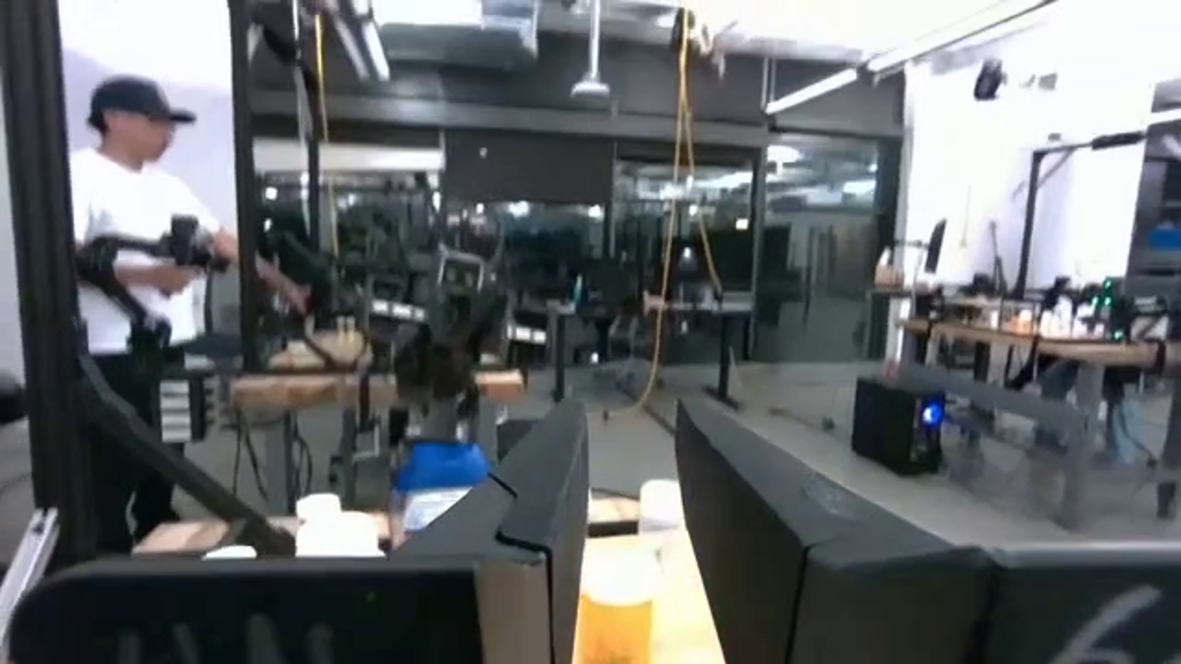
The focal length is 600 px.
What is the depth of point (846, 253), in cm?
519.0
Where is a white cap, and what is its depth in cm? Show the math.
Position in the image: (661, 513)
Endpoints: (661, 480), (661, 530)
Apparent span = 530 - 480 = 50 px
True span ≈ 3.6 cm
Depth = focal length * true span / apparent span = 600 * 3.6 / 50 = 43.2 cm
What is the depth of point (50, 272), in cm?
55.3
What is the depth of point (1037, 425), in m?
2.894
